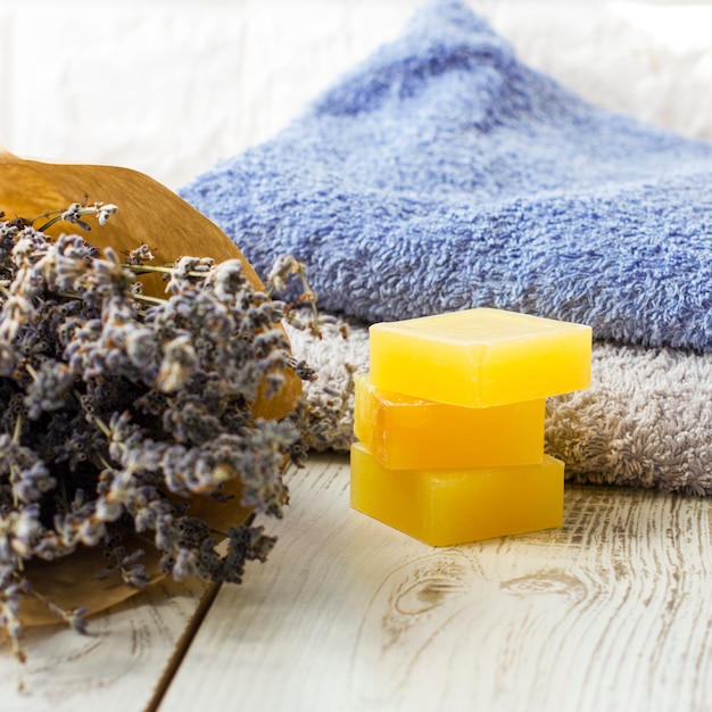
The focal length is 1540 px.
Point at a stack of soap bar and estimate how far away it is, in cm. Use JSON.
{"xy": [463, 424], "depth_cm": 52.2}
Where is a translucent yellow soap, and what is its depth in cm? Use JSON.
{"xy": [481, 356], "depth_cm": 50.0}
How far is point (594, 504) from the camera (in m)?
0.564
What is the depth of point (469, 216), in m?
0.636
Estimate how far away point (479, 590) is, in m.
0.485
